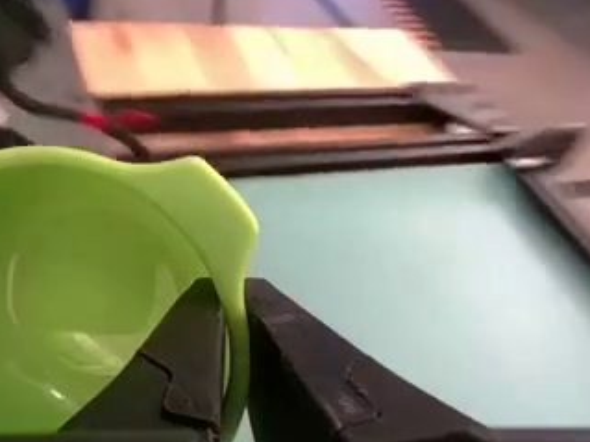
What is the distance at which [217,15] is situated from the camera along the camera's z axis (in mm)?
2116

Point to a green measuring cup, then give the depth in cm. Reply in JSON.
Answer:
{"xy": [45, 296], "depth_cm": 11.6}

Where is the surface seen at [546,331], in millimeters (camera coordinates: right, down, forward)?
(133, 60, 357)

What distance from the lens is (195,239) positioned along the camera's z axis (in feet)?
0.326

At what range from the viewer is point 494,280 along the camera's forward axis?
14.56 inches

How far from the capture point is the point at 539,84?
2490 mm

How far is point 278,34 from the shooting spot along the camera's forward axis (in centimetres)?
48.6

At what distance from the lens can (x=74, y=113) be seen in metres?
0.292

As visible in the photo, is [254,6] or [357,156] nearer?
[357,156]

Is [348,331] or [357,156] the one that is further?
[357,156]

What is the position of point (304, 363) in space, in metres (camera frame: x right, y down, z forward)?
(0.001, 0.017, 0.075)

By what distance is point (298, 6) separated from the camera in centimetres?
233.4

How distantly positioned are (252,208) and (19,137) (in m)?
0.130

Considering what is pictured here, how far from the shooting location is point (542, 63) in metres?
2.614

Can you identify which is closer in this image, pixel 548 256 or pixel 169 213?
pixel 169 213

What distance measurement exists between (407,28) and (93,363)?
8.303 ft

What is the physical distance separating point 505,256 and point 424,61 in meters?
0.196

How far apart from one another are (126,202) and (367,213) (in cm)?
27.0
